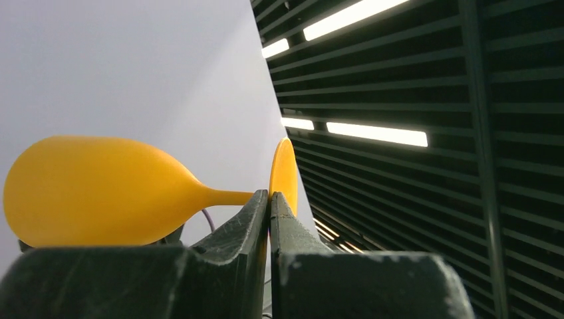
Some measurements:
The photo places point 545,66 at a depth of 4.5 feet.
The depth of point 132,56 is 2.3 feet.
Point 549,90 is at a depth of 4.6 feet.
